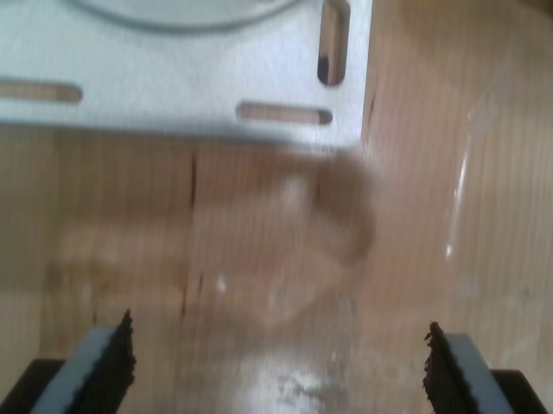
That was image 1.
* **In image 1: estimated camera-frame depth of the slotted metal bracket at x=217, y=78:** 16.3 cm
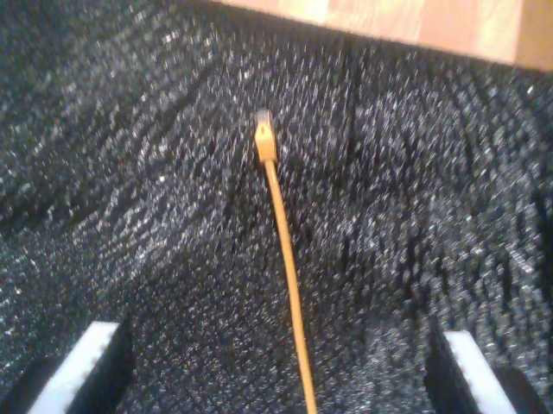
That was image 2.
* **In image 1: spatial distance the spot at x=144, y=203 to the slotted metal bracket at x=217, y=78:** 4.6 cm
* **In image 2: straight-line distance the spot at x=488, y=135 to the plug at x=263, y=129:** 15.4 cm
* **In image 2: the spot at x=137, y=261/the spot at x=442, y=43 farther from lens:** the spot at x=442, y=43
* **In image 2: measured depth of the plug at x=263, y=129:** 34.9 cm
